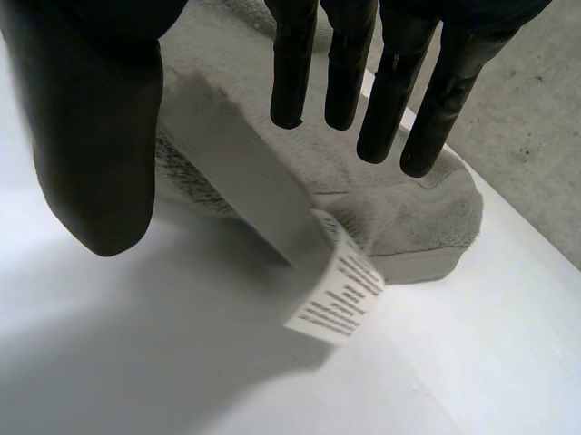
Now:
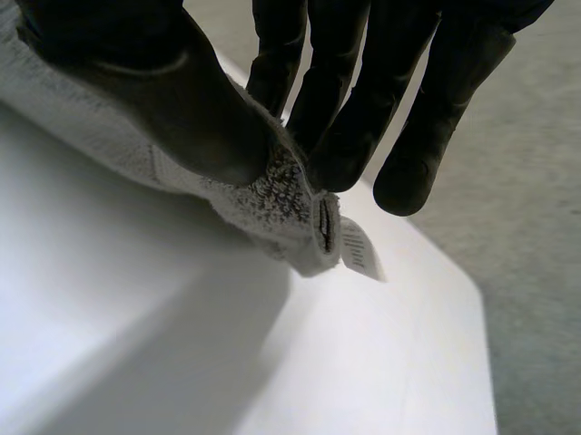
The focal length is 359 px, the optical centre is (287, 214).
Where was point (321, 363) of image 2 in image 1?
out of view
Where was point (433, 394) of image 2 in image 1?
out of view
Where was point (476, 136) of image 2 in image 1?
out of view
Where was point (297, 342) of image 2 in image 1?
out of view
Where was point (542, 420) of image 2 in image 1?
out of view
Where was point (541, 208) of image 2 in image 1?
out of view
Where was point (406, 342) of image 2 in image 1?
out of view
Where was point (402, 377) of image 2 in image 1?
out of view
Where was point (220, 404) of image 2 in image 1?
out of view
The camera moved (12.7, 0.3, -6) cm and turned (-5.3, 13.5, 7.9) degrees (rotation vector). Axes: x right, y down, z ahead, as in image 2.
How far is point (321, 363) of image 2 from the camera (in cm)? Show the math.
In image 1: out of view, so can't triangulate
Depth: about 30.6 cm
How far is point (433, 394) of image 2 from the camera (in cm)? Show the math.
In image 1: out of view, so can't triangulate
Depth: about 37.0 cm
